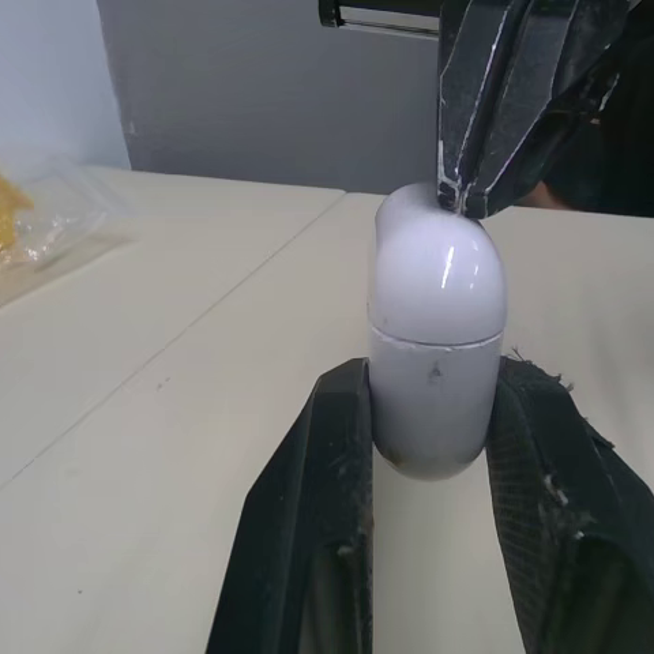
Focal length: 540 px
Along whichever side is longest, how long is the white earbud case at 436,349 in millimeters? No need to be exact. 41 mm
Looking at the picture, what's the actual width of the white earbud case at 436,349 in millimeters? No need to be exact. 19 mm
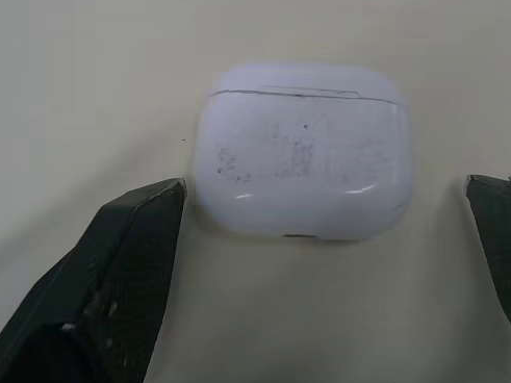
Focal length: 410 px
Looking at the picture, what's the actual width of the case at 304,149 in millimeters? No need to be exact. 49 mm
